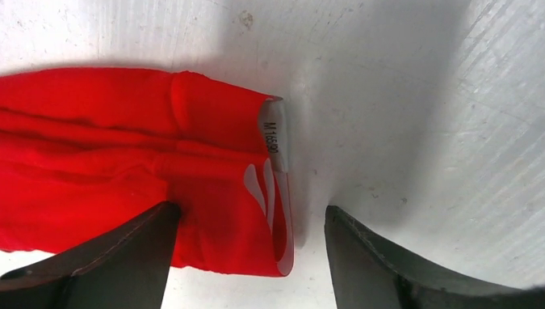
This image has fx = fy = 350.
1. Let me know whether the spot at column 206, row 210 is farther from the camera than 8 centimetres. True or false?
true
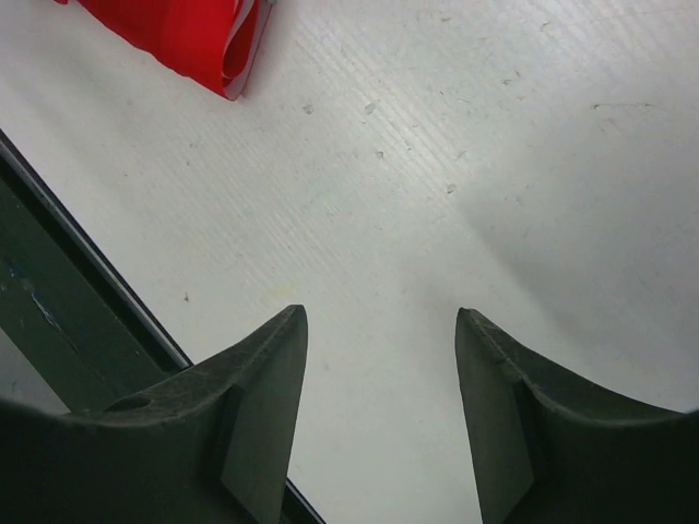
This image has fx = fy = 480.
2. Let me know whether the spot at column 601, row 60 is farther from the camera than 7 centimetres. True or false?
true
